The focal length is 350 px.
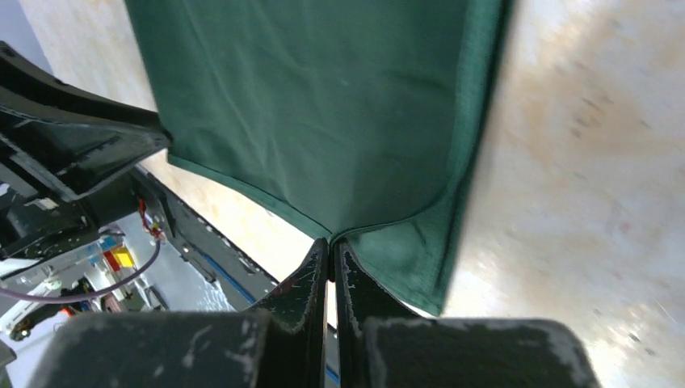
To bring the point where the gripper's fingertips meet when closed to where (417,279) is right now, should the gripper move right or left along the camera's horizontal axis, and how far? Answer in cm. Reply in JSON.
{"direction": "right", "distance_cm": 4.1}

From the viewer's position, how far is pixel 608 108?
3.69 inches

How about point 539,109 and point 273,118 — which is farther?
point 273,118

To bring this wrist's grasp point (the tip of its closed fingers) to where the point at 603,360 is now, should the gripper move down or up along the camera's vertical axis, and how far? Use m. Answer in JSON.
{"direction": "down", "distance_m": 0.041}

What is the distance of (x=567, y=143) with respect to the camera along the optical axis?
10.4cm

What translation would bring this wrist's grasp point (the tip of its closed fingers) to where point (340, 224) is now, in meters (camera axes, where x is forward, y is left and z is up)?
(0.046, -0.003, 0.005)

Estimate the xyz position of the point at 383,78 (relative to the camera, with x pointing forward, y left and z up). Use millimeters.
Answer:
(135, -16, 45)

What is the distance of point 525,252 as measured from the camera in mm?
131

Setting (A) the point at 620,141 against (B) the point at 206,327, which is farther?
(A) the point at 620,141

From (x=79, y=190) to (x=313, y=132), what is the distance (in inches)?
8.15

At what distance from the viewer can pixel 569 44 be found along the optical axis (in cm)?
9.3

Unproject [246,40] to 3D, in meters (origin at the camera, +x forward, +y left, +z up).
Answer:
(0.182, 0.050, 0.082)

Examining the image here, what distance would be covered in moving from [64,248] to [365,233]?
1.390 feet

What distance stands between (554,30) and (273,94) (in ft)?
0.43

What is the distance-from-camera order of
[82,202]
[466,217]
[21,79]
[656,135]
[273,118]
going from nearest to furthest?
[656,135], [466,217], [273,118], [21,79], [82,202]

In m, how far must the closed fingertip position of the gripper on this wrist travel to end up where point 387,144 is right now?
0.05

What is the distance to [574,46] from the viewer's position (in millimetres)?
93

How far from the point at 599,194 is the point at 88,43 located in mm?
474

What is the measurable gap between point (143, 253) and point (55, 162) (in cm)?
53.9

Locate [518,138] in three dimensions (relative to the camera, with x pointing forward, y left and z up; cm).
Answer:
(11.4, -5.8, 1.9)

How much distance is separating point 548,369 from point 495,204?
4.25 inches

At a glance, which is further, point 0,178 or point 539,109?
point 0,178

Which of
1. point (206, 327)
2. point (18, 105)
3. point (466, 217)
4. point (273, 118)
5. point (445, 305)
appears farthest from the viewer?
point (18, 105)

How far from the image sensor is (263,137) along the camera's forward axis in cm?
20.8

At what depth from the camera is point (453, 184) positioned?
135 millimetres

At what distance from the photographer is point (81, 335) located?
3.2 cm

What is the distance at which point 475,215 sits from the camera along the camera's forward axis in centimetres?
13.8
